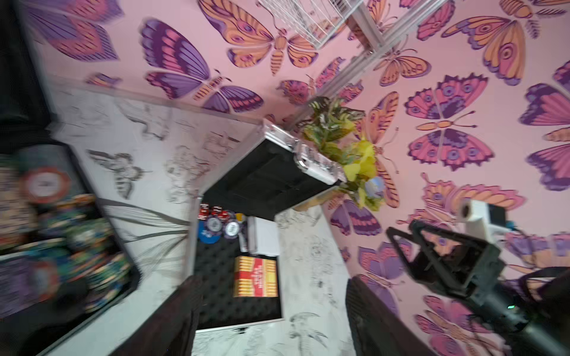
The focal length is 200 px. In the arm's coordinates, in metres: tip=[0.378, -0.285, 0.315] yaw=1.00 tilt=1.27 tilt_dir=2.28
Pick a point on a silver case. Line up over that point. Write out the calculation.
Silver case: pixel (267, 175)
Going straight down, the gripper lands at: (122, 326)
Offset right in the image ~ 0.112 m
Offset up in the image ~ 0.209 m
Image right, in the arm's axes = (cos(yaw), sin(yaw)) = (cos(1.00), sin(1.00)) = (0.540, 0.841)
Image up, in the arm's axes = (-sin(yaw), cos(yaw)) = (-0.841, 0.540)
Move = offset right * image right + offset up * image up = 0.112 * (0.540, 0.841) + 0.209 * (-0.841, 0.540) = (-0.115, 0.207) m
Goal = tip + move = (0.378, -0.285) + (-0.115, 0.207) = (0.263, -0.078) m
Distance to move = sqrt((-0.115)**2 + 0.207**2) = 0.237 m
Already lined up (within 0.02 m)? 0.237 >= 0.02, so no
